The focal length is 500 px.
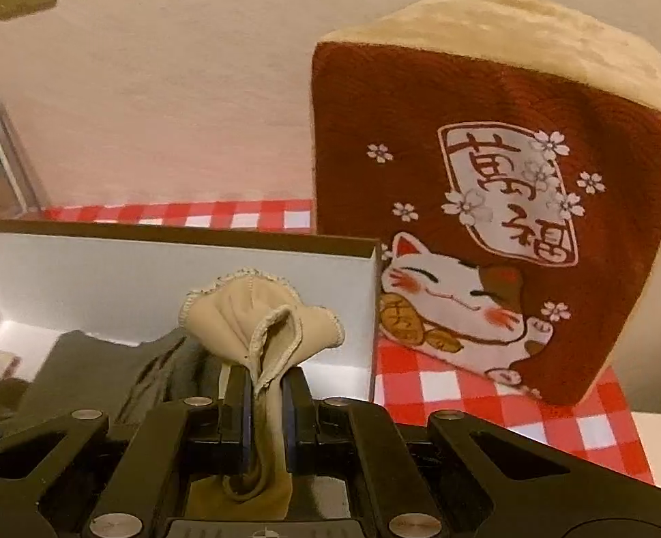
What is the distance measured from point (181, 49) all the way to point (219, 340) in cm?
41.5

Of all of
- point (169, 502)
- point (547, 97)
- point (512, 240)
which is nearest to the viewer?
point (169, 502)

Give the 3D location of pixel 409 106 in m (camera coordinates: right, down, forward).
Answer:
(0.046, -0.091, 0.278)

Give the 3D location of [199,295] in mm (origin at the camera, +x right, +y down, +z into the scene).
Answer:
(-40, 8, 153)

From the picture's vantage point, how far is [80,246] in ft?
1.081

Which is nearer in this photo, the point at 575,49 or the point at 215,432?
the point at 215,432

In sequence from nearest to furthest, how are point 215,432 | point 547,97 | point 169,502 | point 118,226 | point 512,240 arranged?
point 169,502, point 215,432, point 547,97, point 512,240, point 118,226

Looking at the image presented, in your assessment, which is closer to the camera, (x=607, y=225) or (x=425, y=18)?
(x=607, y=225)

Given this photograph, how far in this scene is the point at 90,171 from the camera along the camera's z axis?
538 millimetres

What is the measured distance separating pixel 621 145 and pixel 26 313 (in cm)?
45.4

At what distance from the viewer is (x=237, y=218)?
526 millimetres

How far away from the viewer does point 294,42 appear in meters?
0.459

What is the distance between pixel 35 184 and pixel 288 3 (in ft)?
1.223

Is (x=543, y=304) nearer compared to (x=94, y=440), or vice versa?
(x=94, y=440)

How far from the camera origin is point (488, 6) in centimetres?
32.5

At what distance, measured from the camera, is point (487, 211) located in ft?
0.945

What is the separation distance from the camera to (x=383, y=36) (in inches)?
10.71

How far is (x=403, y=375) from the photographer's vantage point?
366mm

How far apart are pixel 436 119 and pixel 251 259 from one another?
141 mm

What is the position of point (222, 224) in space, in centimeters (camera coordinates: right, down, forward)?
(-11.1, -4.6, 51.8)

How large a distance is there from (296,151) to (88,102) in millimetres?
235

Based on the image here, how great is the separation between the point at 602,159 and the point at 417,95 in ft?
0.355

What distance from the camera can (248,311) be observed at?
0.479ft
